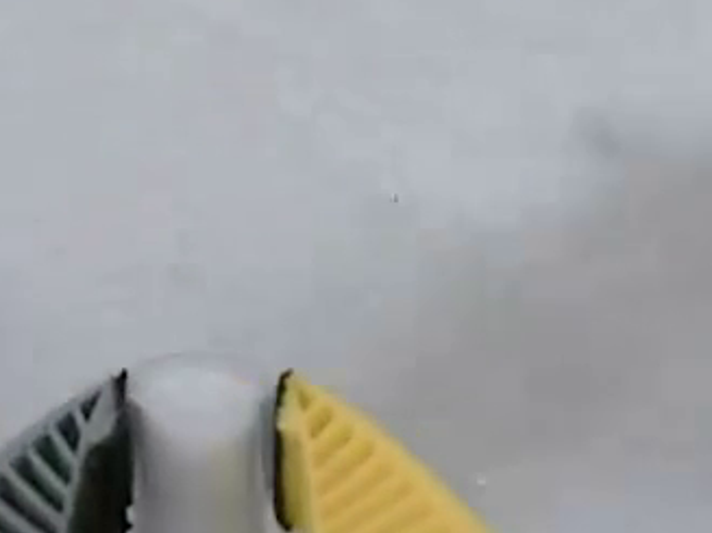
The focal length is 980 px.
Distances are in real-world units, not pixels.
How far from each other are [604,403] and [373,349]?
0.055 metres

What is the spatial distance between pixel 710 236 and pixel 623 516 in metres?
0.070

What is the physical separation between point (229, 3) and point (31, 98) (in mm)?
42

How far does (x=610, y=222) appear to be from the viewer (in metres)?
0.211

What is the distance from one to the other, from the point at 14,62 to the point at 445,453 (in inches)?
4.93

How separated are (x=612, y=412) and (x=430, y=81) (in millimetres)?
88

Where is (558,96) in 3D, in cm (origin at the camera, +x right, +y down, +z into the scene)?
(3.9, -3.3, 19.9)

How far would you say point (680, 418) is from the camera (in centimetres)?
23.2

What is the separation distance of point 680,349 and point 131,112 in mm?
130

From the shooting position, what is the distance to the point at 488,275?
211 mm

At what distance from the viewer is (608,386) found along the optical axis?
22.5cm

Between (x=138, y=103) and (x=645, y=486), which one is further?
(x=645, y=486)

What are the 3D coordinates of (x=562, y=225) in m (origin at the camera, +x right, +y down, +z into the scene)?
(0.042, -0.009, 0.210)

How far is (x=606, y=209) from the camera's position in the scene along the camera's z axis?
21.0 cm

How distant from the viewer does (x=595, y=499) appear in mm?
236

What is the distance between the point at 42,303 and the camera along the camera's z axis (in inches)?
7.78

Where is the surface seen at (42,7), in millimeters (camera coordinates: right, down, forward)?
(-57, -48, 175)

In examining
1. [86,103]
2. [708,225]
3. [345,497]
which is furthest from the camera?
[708,225]

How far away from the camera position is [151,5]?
0.178 metres

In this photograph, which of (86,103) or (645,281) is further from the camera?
(645,281)

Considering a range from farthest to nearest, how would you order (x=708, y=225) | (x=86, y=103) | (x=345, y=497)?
(x=708, y=225)
(x=86, y=103)
(x=345, y=497)

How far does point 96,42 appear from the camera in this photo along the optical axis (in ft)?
0.588

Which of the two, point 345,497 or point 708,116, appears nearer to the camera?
point 345,497
